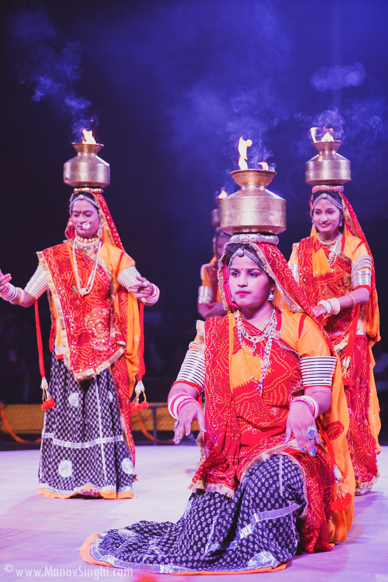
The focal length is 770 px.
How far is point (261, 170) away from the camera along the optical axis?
3.24 m

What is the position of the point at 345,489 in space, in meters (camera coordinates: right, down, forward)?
(0.62, 0.82, 3.19)

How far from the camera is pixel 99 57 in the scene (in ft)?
27.4

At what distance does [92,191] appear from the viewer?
16.4 feet

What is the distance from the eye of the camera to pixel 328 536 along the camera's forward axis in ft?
10.3

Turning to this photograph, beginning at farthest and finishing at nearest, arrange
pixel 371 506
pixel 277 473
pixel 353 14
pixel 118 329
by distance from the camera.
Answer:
pixel 353 14, pixel 118 329, pixel 371 506, pixel 277 473

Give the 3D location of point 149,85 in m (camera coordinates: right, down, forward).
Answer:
(-0.48, -2.24, 8.42)

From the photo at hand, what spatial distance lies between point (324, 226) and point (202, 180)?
3874mm

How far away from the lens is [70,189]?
28.6 feet

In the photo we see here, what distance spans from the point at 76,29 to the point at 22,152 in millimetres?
1436

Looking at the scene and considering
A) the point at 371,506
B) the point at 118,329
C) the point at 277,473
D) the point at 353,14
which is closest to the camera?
the point at 277,473

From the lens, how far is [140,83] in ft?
27.7

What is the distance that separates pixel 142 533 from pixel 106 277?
2.07 metres

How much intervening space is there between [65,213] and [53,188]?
30 centimetres

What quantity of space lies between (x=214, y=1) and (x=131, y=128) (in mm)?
1605

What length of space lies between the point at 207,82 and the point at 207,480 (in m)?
6.05

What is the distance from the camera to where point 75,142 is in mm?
5117

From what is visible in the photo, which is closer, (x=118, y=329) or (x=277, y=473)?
(x=277, y=473)

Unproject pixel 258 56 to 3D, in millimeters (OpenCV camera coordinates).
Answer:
(680, -2466, 8102)

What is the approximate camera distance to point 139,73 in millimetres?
8414

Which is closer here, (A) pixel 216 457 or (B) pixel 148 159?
(A) pixel 216 457

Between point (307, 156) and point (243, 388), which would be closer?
point (243, 388)

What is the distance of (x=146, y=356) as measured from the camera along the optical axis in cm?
830
